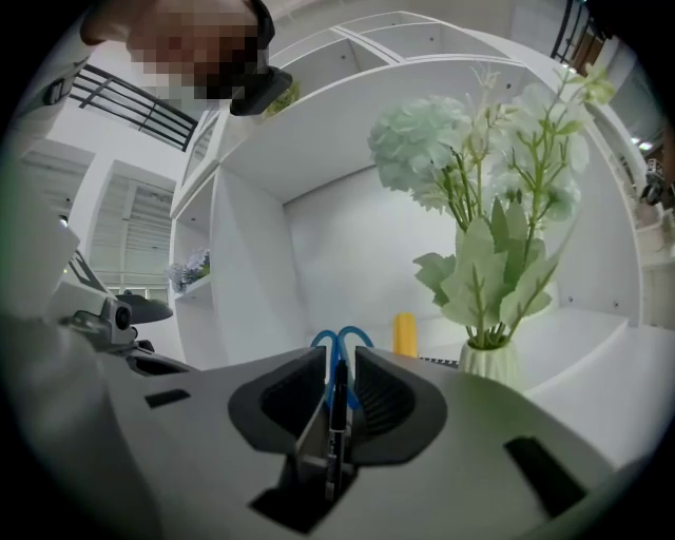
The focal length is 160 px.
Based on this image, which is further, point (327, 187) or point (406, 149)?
point (327, 187)

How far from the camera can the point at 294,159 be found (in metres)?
0.326

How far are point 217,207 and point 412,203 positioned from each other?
438 millimetres

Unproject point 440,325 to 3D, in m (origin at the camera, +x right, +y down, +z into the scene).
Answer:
(0.219, 0.125, 0.308)

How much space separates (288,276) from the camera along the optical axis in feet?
1.396

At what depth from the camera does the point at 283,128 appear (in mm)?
237

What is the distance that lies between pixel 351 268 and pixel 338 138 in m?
0.309

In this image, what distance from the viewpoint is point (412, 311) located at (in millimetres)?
344

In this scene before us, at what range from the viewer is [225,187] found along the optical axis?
27.5 cm

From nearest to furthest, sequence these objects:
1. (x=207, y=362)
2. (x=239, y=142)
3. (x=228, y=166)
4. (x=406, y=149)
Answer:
1. (x=406, y=149)
2. (x=239, y=142)
3. (x=228, y=166)
4. (x=207, y=362)

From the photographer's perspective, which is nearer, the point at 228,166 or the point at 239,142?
the point at 239,142

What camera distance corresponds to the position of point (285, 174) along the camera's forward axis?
1.194 feet

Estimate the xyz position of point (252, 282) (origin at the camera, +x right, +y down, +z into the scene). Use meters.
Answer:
(-0.185, 0.028, 0.305)

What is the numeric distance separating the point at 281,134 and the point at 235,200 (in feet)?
0.561

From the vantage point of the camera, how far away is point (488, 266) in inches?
2.44

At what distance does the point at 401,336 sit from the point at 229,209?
1.224ft

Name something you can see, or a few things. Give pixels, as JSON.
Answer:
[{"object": "thin black pen", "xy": [333, 422]}, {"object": "scissors", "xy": [339, 343]}]

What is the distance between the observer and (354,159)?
0.366 meters
